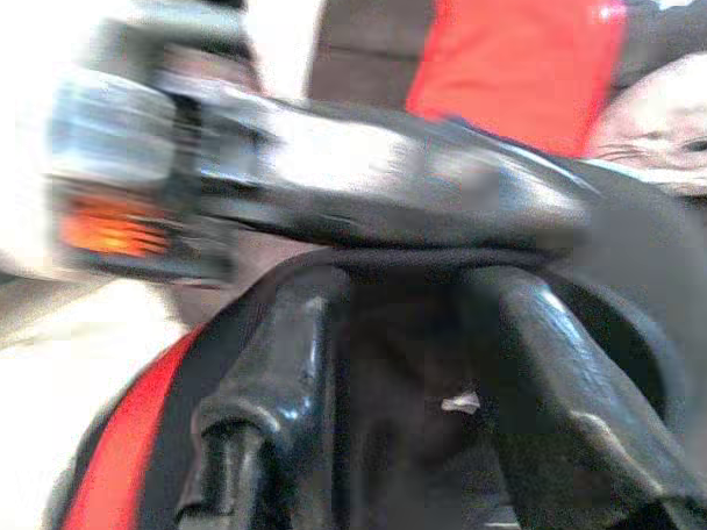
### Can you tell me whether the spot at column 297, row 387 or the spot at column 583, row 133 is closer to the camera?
the spot at column 297, row 387

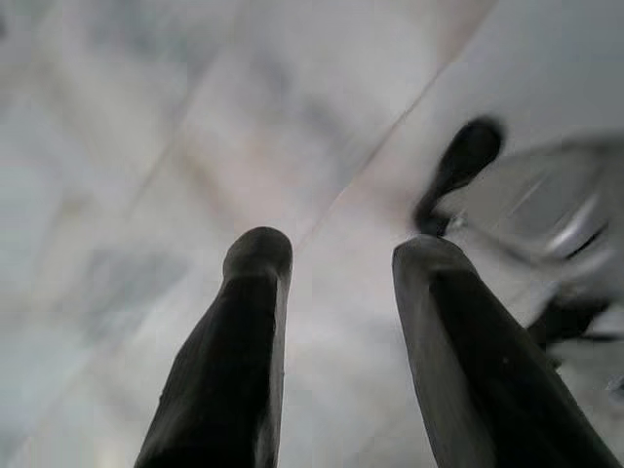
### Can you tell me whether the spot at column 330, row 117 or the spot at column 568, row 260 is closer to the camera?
the spot at column 568, row 260

